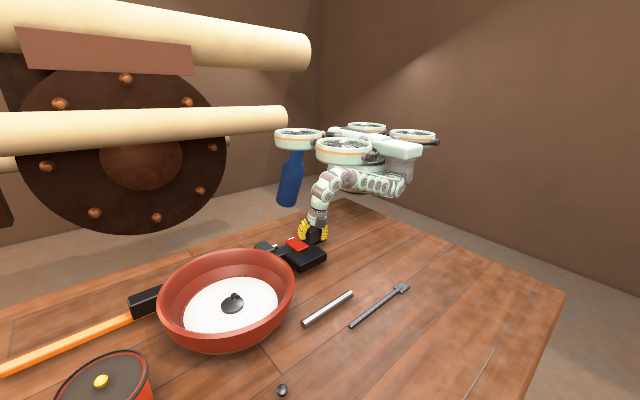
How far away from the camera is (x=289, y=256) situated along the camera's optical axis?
0.907m

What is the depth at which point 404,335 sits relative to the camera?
0.696m

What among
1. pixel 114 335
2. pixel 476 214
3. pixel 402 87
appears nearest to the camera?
pixel 114 335

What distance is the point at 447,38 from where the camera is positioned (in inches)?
100.21

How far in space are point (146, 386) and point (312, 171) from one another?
3981 millimetres

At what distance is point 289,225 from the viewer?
47.73 inches

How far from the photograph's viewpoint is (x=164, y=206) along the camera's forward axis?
1.741m

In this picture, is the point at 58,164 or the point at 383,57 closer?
the point at 58,164

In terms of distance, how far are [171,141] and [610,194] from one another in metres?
3.015

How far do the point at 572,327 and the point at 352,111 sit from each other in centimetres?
295.8

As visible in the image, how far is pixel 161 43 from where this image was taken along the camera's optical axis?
1465 millimetres

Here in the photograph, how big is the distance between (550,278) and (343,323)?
90.77 inches

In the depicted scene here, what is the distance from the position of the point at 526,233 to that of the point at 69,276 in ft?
12.181

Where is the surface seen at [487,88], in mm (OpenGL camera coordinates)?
(1470, 979, -2400)

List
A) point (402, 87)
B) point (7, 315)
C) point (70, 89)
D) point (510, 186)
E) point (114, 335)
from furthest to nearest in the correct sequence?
point (402, 87) → point (510, 186) → point (70, 89) → point (7, 315) → point (114, 335)

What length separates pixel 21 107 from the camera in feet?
3.977

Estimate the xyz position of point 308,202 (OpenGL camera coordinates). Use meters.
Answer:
(-0.143, -0.031, -3.400)

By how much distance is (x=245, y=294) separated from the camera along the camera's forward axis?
2.598ft

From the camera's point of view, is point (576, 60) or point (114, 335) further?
point (576, 60)

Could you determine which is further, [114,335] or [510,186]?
[510,186]

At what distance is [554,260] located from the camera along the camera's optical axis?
2.328m

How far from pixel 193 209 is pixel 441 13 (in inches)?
108.69

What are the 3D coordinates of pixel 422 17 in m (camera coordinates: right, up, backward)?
(1.000, 1.780, -2.668)
